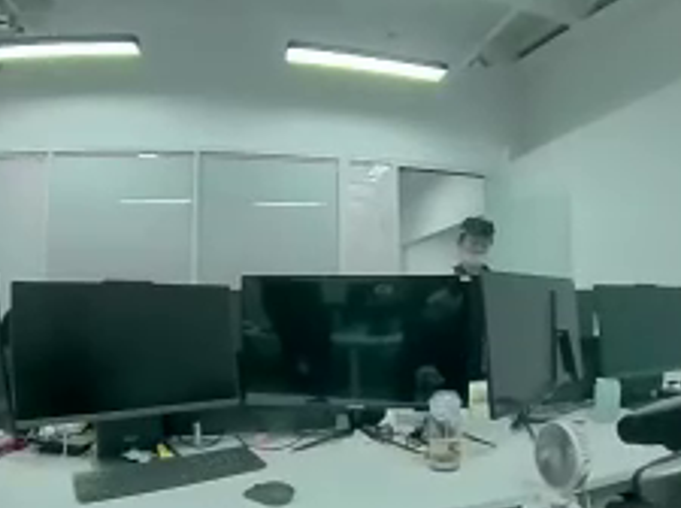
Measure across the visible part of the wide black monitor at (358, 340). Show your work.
Physical size: about 34.5 cm
Edges: (358, 276), (358, 403)
Apparent size = 403 - 276 = 127 px
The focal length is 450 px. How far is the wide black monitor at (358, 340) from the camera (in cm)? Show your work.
Distance from the camera = focal length * physical size / apparent size = 450 * 34.5 / 127 = 122.2 cm
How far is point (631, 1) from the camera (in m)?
2.880
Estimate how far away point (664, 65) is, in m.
2.686
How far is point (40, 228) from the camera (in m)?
3.043
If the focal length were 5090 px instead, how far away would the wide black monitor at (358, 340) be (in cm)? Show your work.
Distance from the camera = focal length * physical size / apparent size = 5090 * 34.5 / 127 = 1382.7 cm
